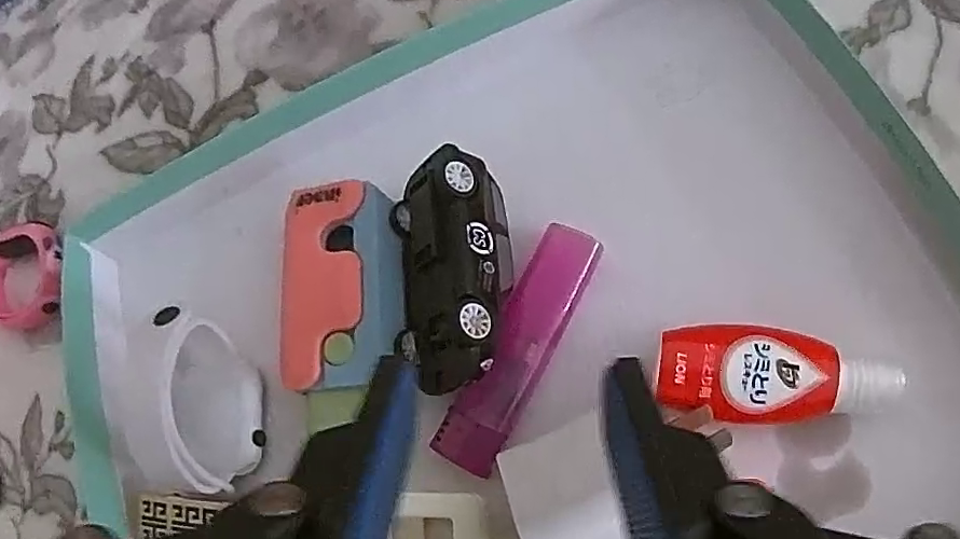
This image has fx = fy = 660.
The vertical direction in the picture that takes the black toy car to the purple comb is down.
Moving the glue bottle over to the purple comb requires a horizontal shift in the frame to the left.
Carrying the glue bottle to the black toy car means a horizontal move to the left in the frame.
The vertical direction in the picture that takes the black toy car to the glue bottle is down.
